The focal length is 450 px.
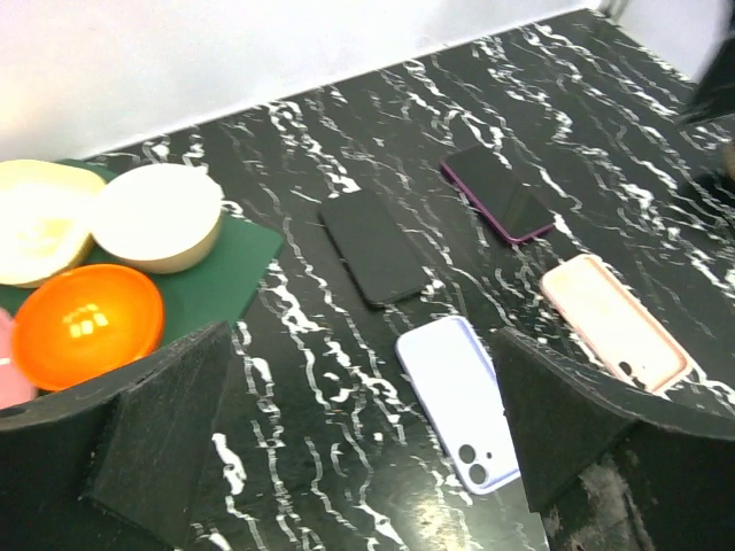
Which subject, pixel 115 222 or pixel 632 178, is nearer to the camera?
pixel 115 222

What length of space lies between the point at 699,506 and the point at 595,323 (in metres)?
0.437

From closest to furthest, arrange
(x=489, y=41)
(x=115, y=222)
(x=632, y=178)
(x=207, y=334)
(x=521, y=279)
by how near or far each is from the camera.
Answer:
(x=207, y=334) → (x=115, y=222) → (x=521, y=279) → (x=632, y=178) → (x=489, y=41)

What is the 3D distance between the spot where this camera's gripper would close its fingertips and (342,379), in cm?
27.2

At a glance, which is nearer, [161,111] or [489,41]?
[161,111]

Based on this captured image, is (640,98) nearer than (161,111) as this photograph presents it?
No

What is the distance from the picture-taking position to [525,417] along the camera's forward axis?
0.400ft

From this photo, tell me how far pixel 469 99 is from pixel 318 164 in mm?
246

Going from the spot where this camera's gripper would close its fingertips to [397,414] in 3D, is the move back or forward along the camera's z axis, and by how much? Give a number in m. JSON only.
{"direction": "forward", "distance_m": 0.247}

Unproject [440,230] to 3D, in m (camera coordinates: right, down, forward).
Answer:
(0.080, -0.056, 0.505)

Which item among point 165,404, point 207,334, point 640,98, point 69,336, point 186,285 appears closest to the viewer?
point 165,404

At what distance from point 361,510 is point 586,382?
31.1 centimetres

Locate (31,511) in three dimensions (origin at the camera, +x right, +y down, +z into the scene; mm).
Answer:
(-48, 33, 63)

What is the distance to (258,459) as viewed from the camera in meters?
0.371

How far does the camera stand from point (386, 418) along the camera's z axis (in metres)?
0.394

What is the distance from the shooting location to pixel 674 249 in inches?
20.13

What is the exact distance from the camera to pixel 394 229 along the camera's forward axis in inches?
19.47

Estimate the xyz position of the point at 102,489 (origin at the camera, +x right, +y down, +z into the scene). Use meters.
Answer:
(-0.046, 0.036, 0.076)

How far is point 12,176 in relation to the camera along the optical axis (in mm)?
460

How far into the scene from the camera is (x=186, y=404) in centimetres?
11.1

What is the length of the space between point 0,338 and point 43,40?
284 mm

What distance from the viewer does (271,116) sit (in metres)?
0.583

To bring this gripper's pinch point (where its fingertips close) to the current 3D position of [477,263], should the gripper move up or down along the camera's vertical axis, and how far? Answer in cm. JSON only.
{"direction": "up", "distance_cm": 3.7}

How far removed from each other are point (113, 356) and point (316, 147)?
0.331 meters

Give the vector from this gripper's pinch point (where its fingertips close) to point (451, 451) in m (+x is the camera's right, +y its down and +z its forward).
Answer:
(0.072, 0.127, 0.231)

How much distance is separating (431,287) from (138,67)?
1.314ft

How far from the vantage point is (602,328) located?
452mm
